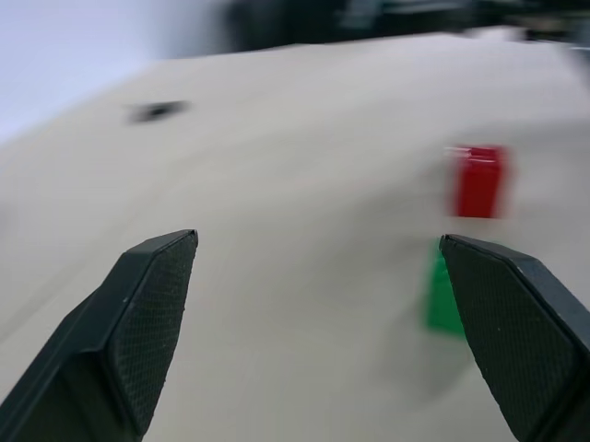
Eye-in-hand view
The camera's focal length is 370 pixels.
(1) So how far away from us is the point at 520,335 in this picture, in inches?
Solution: roughly 2.7 inches
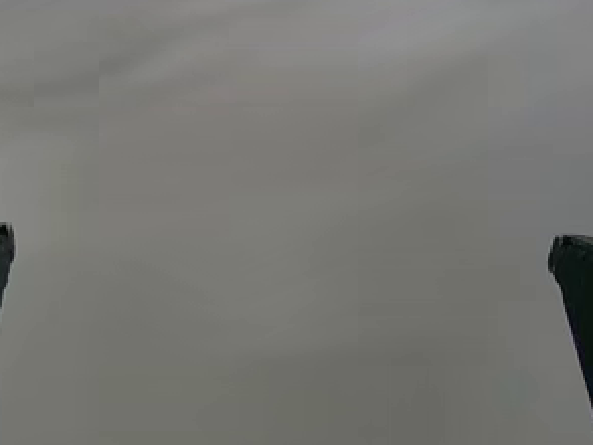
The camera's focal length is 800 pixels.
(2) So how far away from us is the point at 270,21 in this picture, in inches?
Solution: roughly 9.5 inches
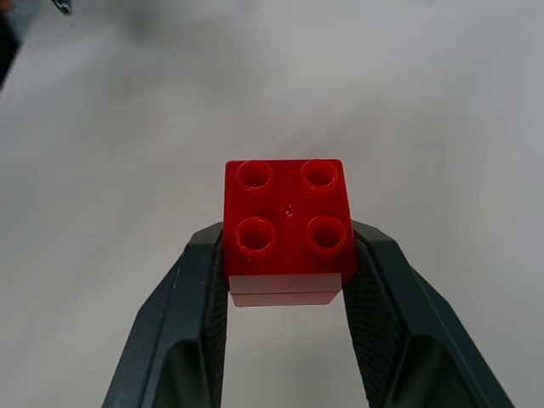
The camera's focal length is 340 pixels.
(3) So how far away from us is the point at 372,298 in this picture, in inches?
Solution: roughly 2.7 inches
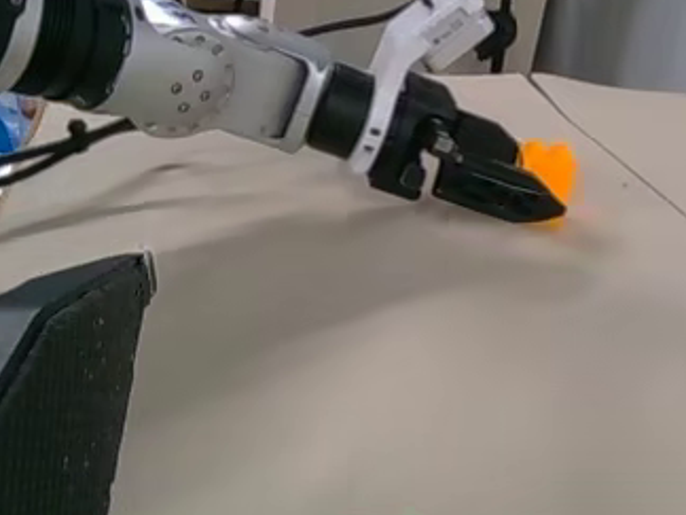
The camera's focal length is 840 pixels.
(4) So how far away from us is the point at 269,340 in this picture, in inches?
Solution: roughly 13.8 inches
